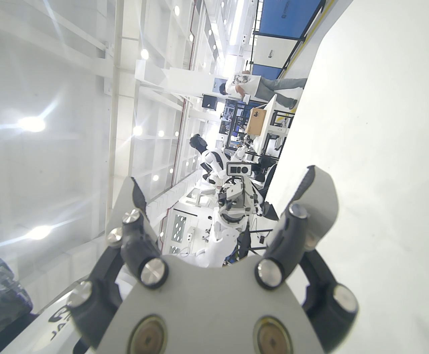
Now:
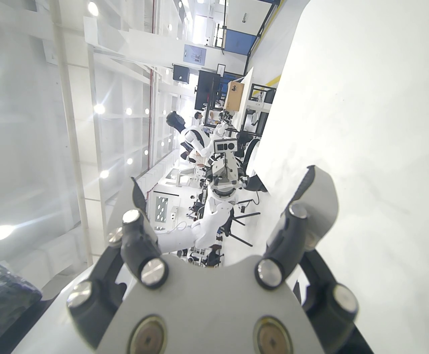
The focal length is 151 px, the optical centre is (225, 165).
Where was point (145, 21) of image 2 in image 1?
[184, 61]
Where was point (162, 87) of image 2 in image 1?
[192, 113]
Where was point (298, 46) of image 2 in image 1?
[316, 71]
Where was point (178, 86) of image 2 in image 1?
[206, 112]
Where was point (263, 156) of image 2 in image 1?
[278, 183]
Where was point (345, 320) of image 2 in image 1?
on the gripper
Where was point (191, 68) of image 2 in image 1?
[219, 97]
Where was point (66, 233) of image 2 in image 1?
[90, 241]
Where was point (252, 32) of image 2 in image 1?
[278, 65]
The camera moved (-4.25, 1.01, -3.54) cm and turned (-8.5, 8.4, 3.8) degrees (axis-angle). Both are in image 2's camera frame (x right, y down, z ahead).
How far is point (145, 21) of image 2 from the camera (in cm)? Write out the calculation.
Match in image 1: (184, 61)
Lens distortion: small
Corrected for the turn = (184, 61) rotated by (8.5, -8.4, -3.8) degrees = (143, 20)
Shift in x = 143 - 145 = -2 px, too small to triangulate
Depth by eye ≈ 402.2 cm
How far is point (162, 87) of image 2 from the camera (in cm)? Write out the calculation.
Match in image 1: (192, 113)
Lens distortion: small
Corrected for the turn = (192, 113) rotated by (8.5, -8.4, -3.8) degrees = (160, 86)
Shift in x = 160 - 162 = -2 px, too small to triangulate
Depth by eye ≈ 501.5 cm
